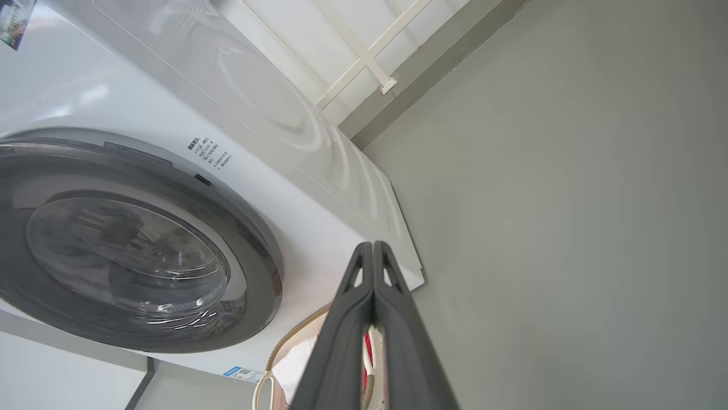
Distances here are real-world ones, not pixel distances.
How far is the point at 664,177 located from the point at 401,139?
69.4 centimetres

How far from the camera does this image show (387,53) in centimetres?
115.0

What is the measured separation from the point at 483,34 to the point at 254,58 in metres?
0.799

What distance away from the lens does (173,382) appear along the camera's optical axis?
1268 mm

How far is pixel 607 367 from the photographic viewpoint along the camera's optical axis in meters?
0.325

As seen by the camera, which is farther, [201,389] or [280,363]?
[201,389]

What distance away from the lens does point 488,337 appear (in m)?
0.443

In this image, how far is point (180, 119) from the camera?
322 mm

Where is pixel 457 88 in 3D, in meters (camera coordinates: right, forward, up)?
(0.315, 0.917, 0.378)

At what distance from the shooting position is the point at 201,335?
531mm

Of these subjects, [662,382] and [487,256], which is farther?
[487,256]

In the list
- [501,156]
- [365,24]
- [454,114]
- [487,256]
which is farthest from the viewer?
[365,24]

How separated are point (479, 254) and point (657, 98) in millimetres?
403

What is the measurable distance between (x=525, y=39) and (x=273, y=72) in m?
0.728

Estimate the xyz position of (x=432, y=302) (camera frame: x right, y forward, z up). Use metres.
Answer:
(0.139, 0.552, -0.196)

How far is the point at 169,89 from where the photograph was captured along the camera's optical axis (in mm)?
307

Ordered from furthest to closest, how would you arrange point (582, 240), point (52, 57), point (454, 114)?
point (454, 114), point (582, 240), point (52, 57)

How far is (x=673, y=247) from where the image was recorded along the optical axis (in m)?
0.341

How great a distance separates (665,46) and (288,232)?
2.520ft

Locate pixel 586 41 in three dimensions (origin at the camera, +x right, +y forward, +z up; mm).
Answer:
(530, 637, 383)

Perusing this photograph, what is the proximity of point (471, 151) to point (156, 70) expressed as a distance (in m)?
0.652

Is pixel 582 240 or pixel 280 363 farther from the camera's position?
pixel 280 363

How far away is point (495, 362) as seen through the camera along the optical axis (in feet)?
1.364
